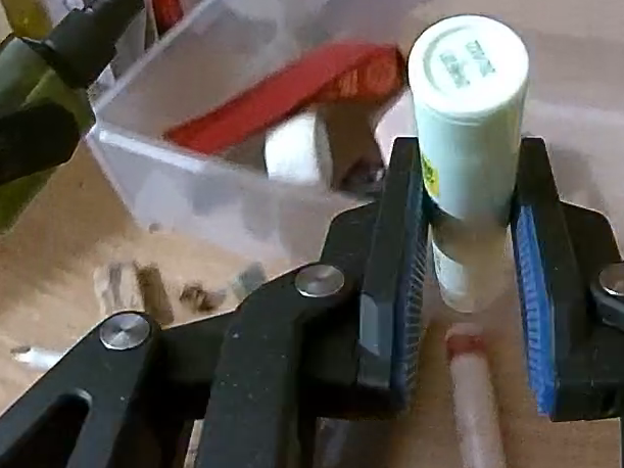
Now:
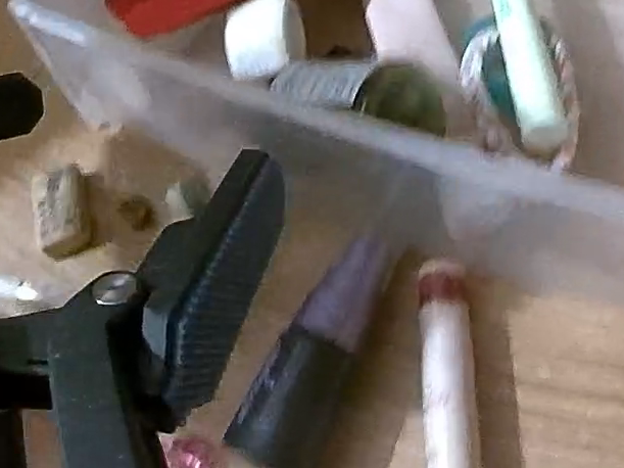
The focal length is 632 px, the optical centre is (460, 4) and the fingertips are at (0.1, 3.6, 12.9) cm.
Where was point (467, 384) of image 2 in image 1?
[491, 420]
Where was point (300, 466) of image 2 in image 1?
out of view
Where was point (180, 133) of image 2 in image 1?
[228, 232]
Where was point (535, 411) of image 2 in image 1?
[549, 438]
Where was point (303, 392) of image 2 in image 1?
[359, 435]
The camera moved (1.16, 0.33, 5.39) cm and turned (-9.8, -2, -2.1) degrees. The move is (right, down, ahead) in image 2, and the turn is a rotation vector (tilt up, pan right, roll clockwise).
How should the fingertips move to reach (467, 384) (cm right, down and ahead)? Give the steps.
In image 1: (491, 420)
Lens distortion: too large to triangulate
Depth by eye ≈ 16.0 cm
Right of the camera ≈ 0.2 cm
Down from the camera ≈ 11.1 cm
From the fingertips = (right, down, depth) − fingertips = (0.2, 11.1, 16.0) − (0.1, 3.6, 12.9) = (0.1, 7.5, 3.1) cm
Is that point where the fingertips would close? no
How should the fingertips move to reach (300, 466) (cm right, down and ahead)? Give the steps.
In image 1: out of view, so can't triangulate
Depth by eye ≈ 13.7 cm
Right of the camera ≈ -4.5 cm
Down from the camera ≈ 12.9 cm
From the fingertips = (right, down, depth) − fingertips = (-4.5, 12.9, 13.7) − (0.1, 3.6, 12.9) = (-4.6, 9.3, 0.8) cm
Is that point where the fingertips would close? no
